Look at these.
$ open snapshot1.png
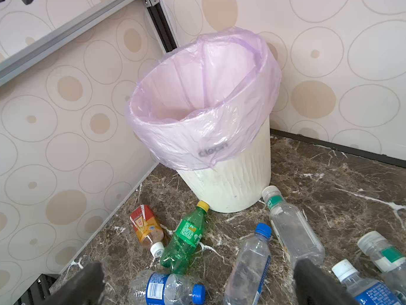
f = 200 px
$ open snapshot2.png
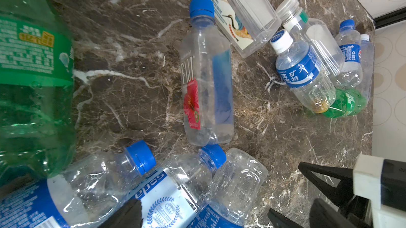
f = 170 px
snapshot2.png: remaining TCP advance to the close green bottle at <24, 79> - 47 millimeters.
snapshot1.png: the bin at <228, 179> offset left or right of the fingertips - 62 millimeters right.
